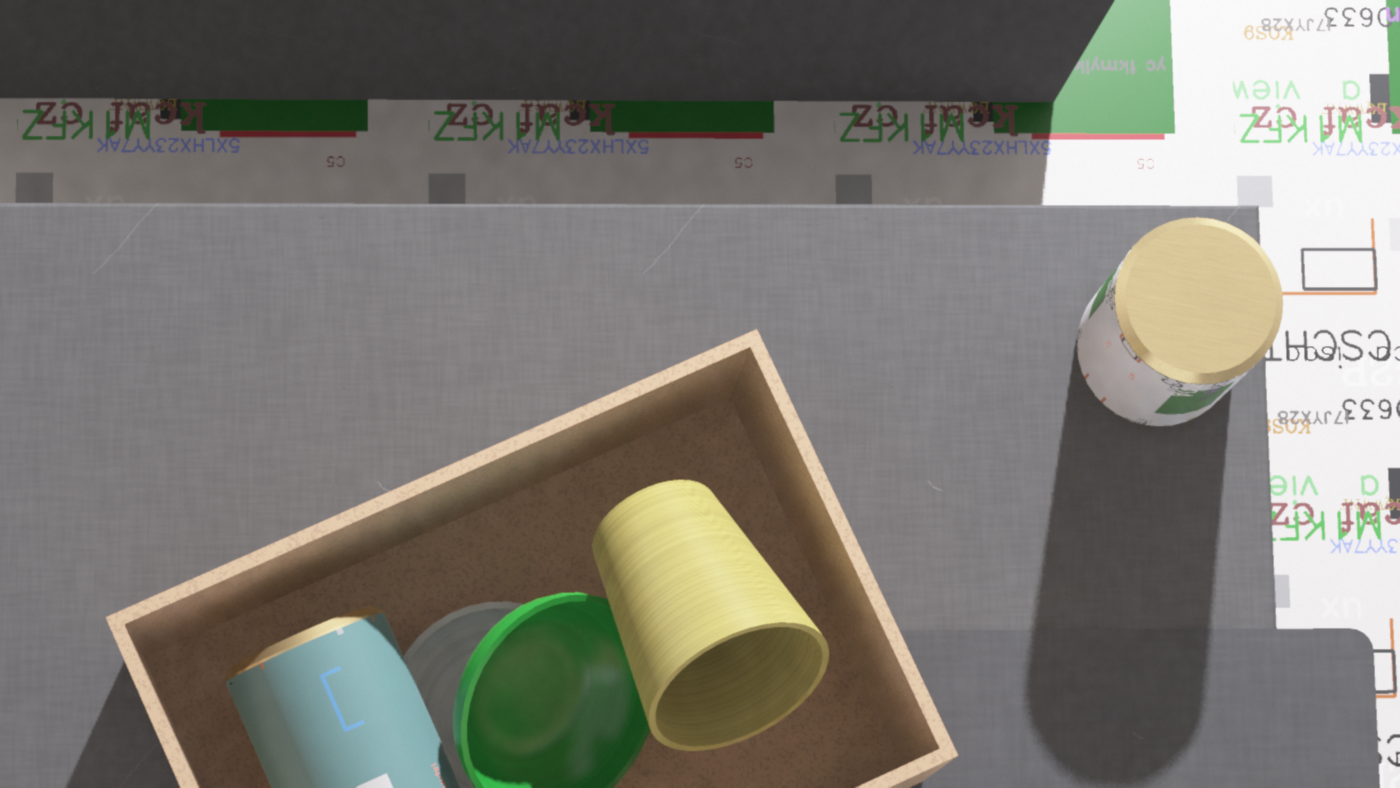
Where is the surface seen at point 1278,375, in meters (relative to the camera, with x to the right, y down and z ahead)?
(0.364, -0.012, 2.457)

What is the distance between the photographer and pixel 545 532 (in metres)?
1.76

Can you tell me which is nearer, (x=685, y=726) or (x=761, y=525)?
(x=685, y=726)

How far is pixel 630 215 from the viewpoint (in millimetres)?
1796

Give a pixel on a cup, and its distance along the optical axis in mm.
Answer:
[695, 605], 1615 mm

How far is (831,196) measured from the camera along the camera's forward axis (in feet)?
8.07

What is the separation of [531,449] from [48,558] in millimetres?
240

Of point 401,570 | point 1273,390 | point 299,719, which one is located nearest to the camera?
point 299,719

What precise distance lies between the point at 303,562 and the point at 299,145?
2.619 ft

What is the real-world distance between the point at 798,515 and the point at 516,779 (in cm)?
17.2

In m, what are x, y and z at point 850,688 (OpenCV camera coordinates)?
(0.068, 0.133, 1.758)

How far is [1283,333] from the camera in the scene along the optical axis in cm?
246.2

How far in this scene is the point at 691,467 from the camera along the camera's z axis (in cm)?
177.2

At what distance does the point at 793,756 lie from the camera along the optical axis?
5.743 ft

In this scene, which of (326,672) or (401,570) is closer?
(326,672)

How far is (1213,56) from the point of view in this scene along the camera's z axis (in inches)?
98.17

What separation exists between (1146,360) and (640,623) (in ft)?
0.82

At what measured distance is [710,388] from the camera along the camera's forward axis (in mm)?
1727
